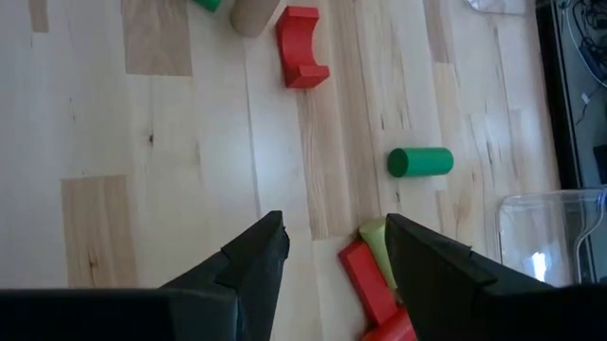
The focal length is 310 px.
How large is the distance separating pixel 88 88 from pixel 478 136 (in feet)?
1.318

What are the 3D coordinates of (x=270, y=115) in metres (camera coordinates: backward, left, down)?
(-0.267, 0.033, -0.050)

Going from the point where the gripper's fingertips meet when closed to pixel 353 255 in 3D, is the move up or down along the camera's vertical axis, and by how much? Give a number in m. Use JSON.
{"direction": "down", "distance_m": 0.055}

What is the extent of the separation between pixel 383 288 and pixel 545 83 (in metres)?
0.409

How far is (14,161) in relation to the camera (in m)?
0.191

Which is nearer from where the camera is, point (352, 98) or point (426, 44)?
point (352, 98)

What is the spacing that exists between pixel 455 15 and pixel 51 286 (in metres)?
0.479

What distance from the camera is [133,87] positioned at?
223 millimetres

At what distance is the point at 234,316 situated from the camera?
2.36 inches

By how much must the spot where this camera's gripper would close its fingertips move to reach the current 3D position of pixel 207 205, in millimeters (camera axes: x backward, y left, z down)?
(-129, 89, 7)

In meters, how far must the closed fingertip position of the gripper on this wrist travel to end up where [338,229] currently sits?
0.181

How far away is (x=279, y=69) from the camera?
27.4 cm

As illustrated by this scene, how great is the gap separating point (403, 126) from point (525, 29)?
0.953ft

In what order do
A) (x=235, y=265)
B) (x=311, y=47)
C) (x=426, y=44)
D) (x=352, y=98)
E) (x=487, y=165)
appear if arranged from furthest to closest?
(x=487, y=165), (x=426, y=44), (x=352, y=98), (x=311, y=47), (x=235, y=265)

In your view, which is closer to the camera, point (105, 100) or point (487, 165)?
point (105, 100)

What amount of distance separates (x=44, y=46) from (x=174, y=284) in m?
0.231

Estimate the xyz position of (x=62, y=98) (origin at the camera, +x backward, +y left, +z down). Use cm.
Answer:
(-20.4, 16.6, -4.9)

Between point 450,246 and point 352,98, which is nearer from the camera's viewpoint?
point 450,246

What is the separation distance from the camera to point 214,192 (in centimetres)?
24.2

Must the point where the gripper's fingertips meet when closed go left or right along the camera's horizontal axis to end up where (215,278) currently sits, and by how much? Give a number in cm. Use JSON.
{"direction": "left", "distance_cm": 2.9}

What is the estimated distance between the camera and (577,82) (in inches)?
17.86

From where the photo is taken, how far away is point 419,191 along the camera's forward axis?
0.331m

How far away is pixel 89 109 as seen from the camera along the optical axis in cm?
21.0

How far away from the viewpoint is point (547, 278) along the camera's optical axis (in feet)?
1.361

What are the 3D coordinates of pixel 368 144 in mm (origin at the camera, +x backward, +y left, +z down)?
(-308, -60, -28)

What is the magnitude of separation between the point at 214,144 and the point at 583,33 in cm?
58.6

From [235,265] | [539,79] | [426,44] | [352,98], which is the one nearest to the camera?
[235,265]
